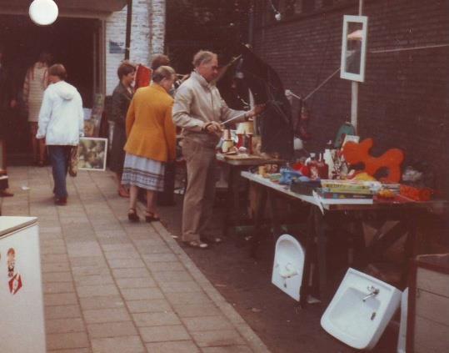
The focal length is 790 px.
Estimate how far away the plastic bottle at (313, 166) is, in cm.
677.0
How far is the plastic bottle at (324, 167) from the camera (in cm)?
673.4
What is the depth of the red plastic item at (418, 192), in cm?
620.7
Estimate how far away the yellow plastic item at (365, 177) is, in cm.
648.8
